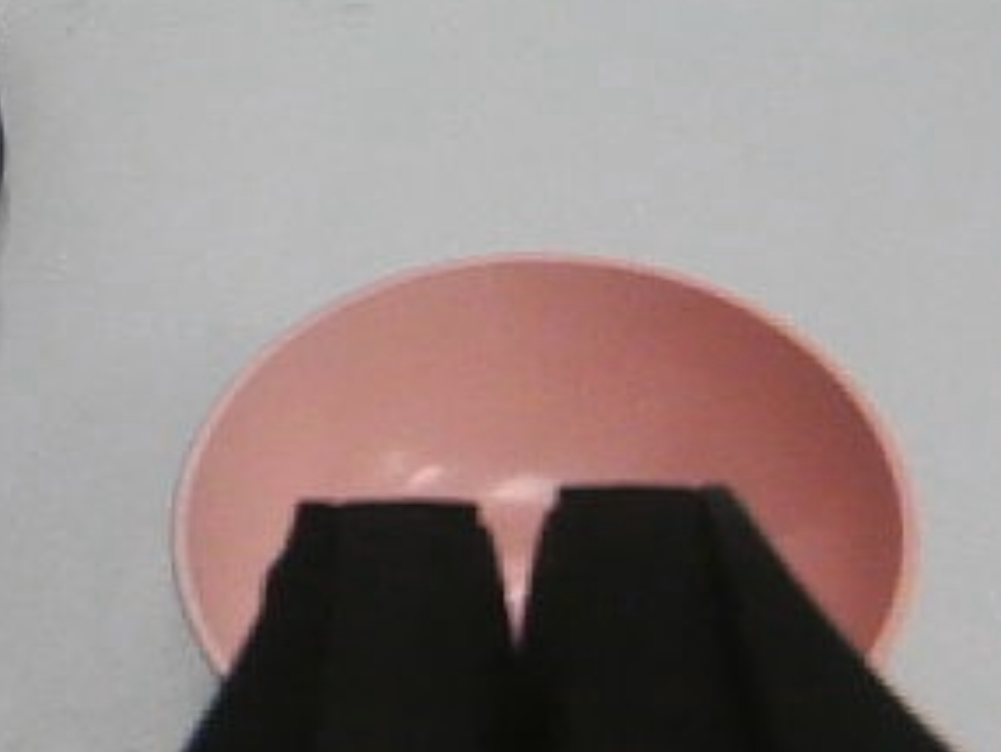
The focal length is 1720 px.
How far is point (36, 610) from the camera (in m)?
0.370
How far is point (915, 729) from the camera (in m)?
0.086
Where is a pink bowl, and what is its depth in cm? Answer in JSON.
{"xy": [558, 389], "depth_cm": 37.7}
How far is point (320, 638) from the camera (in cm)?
9.5
